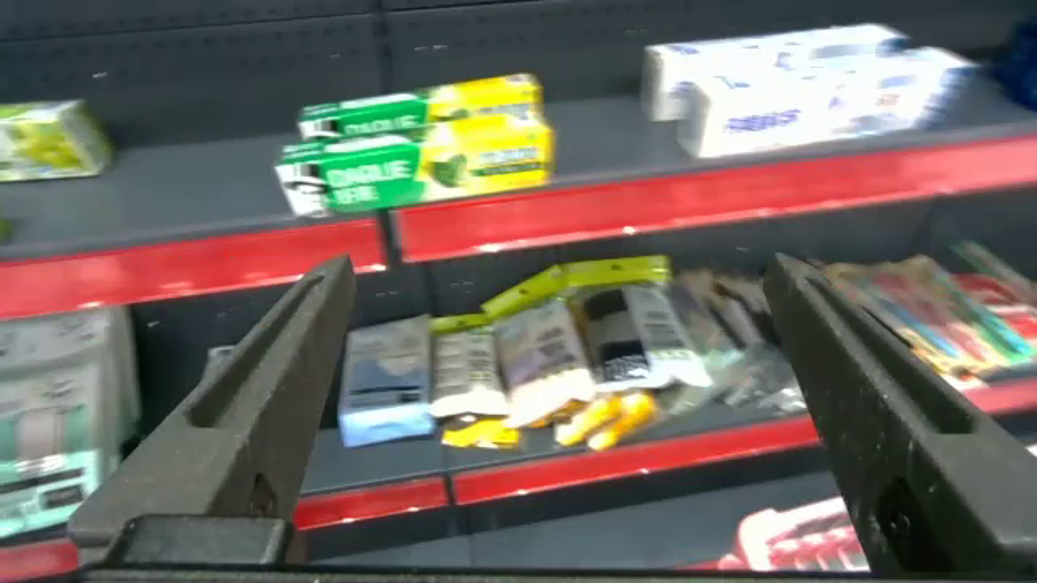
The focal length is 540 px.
Q1. For a 0.7 inches opening, is the toothpaste box seen at (x=483, y=154) narrow enough?
A1. No.

Q2. Work out how long the toothpaste box seen at (x=483, y=154) is. (in inches)
A2. 7.4

Q3. Using depth, how far is the red shelf lip seen at (x=553, y=216) from the toothpaste box seen at (x=483, y=154) (inches)?
A3. 2.7

